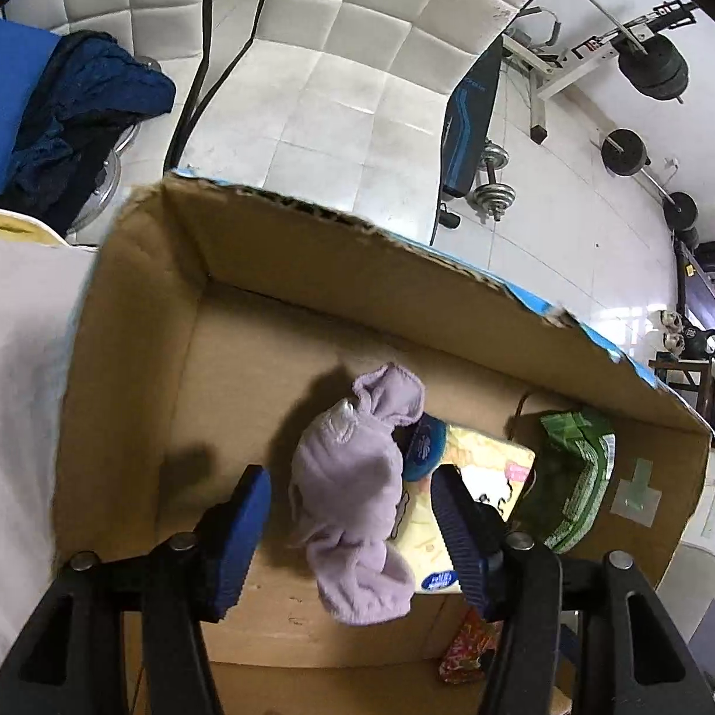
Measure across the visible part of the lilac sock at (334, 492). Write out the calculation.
True size ≈ 5.0 cm
Opposite edges: (288, 490), (401, 496)
Apparent size = √((401 − 288)² + (496 − 490)²) = 113 px
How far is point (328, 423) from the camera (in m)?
0.146
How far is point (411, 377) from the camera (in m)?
0.147
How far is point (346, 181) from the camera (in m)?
0.496
